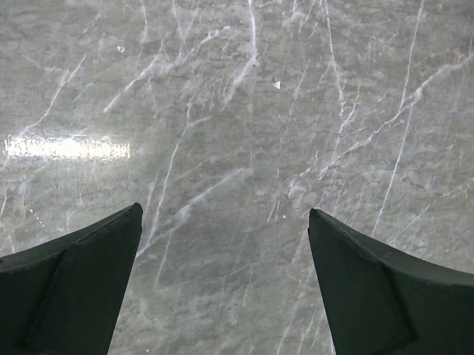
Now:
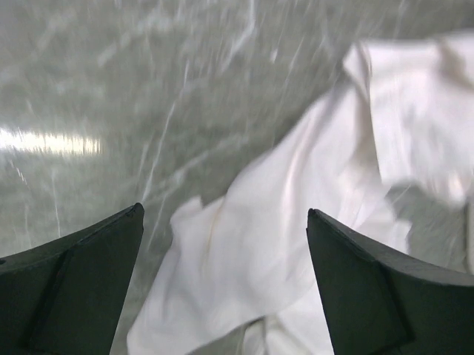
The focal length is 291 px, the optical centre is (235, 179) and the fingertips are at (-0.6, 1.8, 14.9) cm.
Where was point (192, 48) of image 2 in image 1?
[193, 87]
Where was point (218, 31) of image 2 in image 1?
[219, 67]
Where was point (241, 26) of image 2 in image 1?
[243, 60]
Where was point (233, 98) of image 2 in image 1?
[236, 132]
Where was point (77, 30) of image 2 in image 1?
[84, 83]
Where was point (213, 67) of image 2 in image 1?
[215, 103]
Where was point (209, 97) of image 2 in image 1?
[212, 132]
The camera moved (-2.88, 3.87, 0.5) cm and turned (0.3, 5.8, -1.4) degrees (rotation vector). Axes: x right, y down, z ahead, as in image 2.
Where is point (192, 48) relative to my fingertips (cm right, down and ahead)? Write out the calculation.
Same point in image 1: (193, 87)
Lens distortion: small
Without the rotation = (193, 87) rotated by (-0.3, -5.8, 1.4) degrees = (165, 86)
Parallax in y = 86 - 48 = 38 px
Pixels from centre = 86 - 179 = -93 px
Depth = (focal length * move down - pixels from centre * move ahead) / parallax = (291 * 3.87 - (-93) * 0.5) / 38 = (1126.17 - (-46.5)) / 38 = 1172.67 / 38 = 30.9 cm
Right of the camera = (x - centre x) * depth / focal length = (192 - 235) * 30.9 / 291 = -4.6 cm
Down from the camera = (y - centre y) * depth / focal length = (48 - 179) * 30.9 / 291 = -13.9 cm
Offset = (right, down, depth) - fingertips = (-4.6, -13.9, 30.9) - (-0.6, 1.8, 14.9) = (-4.0, -15.7, 16.0) cm
Would the fingertips close on that exact spot? no
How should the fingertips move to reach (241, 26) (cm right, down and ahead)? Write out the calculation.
Same point in image 1: (243, 60)
Lens distortion: small
Without the rotation = (243, 60) rotated by (-0.3, -5.8, 1.4) degrees = (216, 61)
Parallax in y = 61 - 26 = 35 px
Pixels from centre = 61 - 179 = -118 px
Depth = (focal length * move down - pixels from centre * move ahead) / parallax = (291 * 3.87 - (-118) * 0.5) / 35 = (1126.17 - (-59)) / 35 = 1185.17 / 35 = 33.9 cm
Right of the camera ~ 0.7 cm
Down from the camera ~ -18.0 cm
Offset = (right, down, depth) - fingertips = (0.7, -18.0, 33.9) - (-0.6, 1.8, 14.9) = (1.3, -19.8, 19.0) cm
Would the fingertips close on that exact spot? no
